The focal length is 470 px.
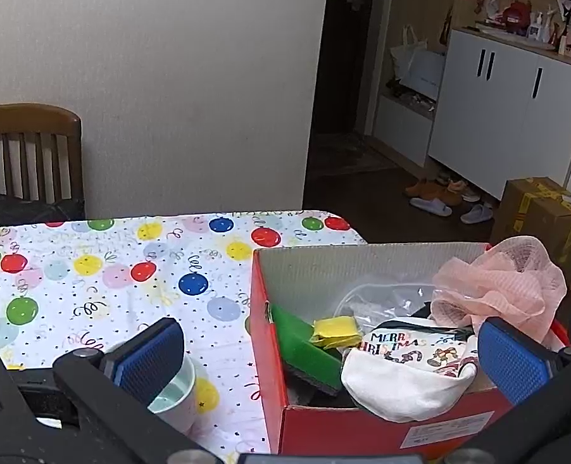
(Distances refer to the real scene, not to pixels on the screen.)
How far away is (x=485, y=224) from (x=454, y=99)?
732 mm

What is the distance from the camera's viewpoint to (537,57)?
6.276 ft

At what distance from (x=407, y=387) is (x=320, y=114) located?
313.6 cm

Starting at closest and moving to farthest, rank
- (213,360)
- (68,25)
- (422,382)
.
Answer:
(422,382), (213,360), (68,25)

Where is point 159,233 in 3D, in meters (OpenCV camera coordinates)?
(-0.189, 0.004, 0.697)

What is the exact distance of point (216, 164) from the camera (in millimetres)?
1480

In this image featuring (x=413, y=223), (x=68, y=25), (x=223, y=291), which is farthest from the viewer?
(x=413, y=223)

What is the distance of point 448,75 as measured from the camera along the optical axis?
2.518m

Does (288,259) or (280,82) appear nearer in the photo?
(288,259)

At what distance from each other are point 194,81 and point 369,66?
7.122ft

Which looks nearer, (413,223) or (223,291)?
(223,291)

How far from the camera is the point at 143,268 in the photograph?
0.619 meters

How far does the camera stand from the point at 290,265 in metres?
0.505

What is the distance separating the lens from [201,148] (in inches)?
56.26

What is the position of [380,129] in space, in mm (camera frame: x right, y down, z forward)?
(670, -727, 3265)

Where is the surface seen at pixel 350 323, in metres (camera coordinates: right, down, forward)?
(0.060, 0.085, 0.435)

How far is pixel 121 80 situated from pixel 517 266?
1.165m

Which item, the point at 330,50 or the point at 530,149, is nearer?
the point at 530,149

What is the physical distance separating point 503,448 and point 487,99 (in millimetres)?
2539

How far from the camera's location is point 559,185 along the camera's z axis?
1900 millimetres

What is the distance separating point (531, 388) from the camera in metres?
0.097

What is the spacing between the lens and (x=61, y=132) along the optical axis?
3.744 feet

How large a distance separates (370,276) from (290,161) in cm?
108.6
